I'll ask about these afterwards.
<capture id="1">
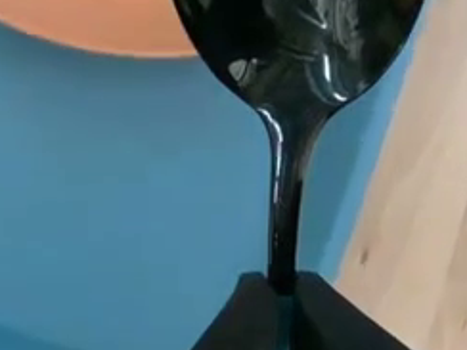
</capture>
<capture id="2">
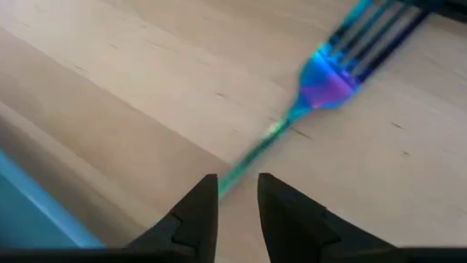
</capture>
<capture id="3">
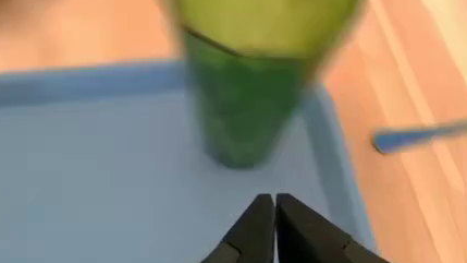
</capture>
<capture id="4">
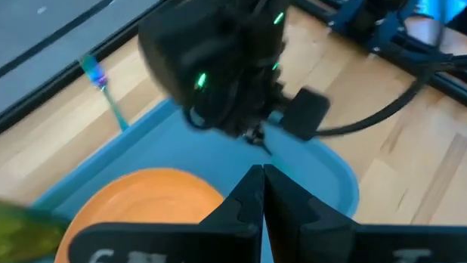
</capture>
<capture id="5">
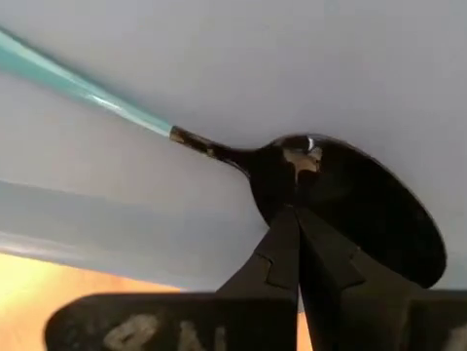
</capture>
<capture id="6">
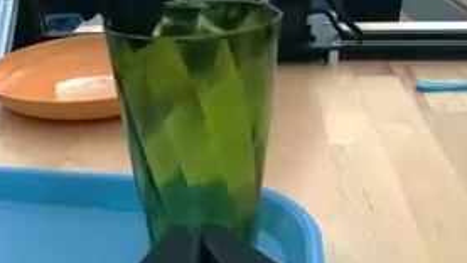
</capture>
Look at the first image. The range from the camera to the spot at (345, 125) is 11.1 inches.
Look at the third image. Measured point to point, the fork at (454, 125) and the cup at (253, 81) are 9.7 inches apart.
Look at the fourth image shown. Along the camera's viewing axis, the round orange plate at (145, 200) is 14.6 inches out.
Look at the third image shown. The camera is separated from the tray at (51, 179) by 10.8 inches.
